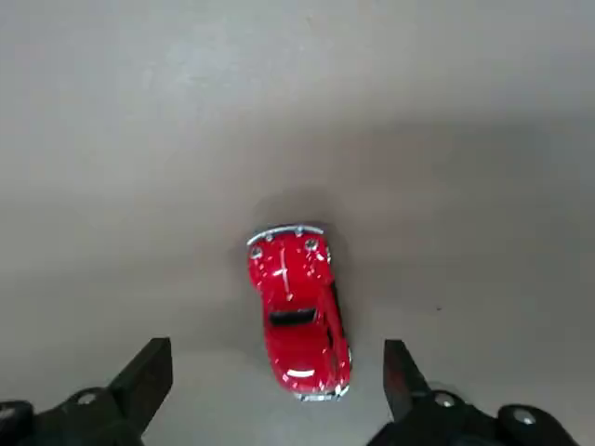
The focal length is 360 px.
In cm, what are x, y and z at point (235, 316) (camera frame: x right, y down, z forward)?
(-4.1, 5.7, 23.4)

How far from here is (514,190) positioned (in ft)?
0.614

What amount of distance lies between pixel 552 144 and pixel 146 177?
0.218 m

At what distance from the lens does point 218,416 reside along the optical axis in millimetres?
264

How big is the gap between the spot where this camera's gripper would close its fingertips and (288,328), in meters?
0.038

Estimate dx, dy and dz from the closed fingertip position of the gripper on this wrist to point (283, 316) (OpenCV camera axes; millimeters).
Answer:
(0, -3, 38)

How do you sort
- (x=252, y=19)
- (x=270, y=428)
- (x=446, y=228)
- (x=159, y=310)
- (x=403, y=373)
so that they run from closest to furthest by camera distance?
(x=403, y=373) → (x=252, y=19) → (x=446, y=228) → (x=159, y=310) → (x=270, y=428)

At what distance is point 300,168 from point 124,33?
11.5cm

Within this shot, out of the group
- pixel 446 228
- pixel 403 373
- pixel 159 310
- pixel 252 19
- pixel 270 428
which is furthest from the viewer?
pixel 270 428

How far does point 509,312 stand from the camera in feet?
0.688

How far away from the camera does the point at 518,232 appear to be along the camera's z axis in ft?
0.637

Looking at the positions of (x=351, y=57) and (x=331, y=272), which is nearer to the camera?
(x=351, y=57)

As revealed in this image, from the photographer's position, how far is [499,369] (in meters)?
0.223

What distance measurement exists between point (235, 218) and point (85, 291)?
0.122m

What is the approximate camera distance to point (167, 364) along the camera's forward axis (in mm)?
138

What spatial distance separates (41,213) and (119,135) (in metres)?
0.078

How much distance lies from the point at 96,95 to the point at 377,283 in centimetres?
19.2

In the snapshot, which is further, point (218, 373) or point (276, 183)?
point (218, 373)

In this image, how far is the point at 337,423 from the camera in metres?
0.253

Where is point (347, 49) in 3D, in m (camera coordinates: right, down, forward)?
(0.024, -0.087, 0.176)

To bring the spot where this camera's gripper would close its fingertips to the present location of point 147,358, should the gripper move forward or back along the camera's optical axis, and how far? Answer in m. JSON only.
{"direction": "back", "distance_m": 0.035}

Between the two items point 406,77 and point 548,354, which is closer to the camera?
point 406,77

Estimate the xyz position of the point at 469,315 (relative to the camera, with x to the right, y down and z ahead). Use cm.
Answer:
(10.2, 5.2, 21.3)

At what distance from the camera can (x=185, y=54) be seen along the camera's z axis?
0.608 feet

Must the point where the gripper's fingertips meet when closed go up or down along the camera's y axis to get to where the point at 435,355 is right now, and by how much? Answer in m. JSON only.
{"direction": "down", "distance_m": 0.029}

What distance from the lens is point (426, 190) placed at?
7.59 inches

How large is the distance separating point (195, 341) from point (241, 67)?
17.5 centimetres
